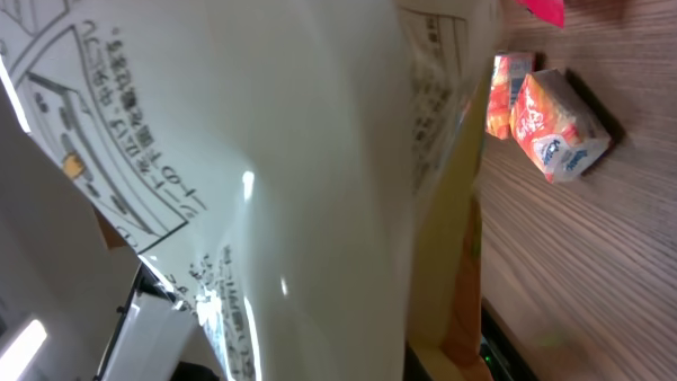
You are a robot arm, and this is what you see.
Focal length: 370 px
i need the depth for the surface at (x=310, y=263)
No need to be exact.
7 cm

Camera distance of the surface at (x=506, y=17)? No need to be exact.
33 cm

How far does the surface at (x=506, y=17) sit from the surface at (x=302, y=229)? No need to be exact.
35 cm

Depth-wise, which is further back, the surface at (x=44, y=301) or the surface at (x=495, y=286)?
the surface at (x=44, y=301)

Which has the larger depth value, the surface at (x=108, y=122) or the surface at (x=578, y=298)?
the surface at (x=578, y=298)

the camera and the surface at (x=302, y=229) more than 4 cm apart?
yes

